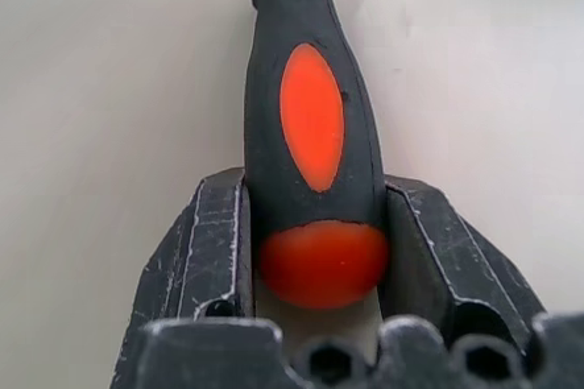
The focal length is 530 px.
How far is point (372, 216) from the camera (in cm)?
8.4
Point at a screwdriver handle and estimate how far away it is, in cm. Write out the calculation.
Location: (313, 161)
Edge pixels: (245, 126), (370, 109)
Size in the image = sqrt((370 - 245)**2 + (126 - 109)**2) = 126 px
Physical size ~ 2.2 cm
Depth = focal length * physical size / size in the image = 530 * 2.2 / 126 = 9.3 cm
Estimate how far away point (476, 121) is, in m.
0.12
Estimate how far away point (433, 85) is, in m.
0.12
